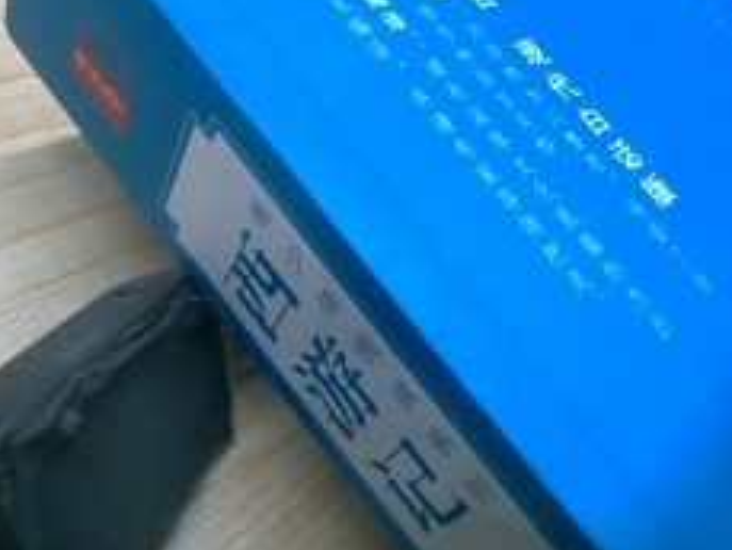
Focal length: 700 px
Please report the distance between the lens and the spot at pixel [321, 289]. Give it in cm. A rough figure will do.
Approx. 7 cm.
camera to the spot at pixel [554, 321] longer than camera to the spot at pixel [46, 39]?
No.
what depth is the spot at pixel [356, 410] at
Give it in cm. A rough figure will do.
Approx. 7 cm.
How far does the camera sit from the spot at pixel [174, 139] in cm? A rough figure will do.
Approx. 8 cm.
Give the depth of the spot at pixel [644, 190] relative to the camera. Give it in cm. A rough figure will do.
Approx. 8 cm.
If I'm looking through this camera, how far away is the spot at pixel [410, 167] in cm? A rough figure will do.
Approx. 7 cm.
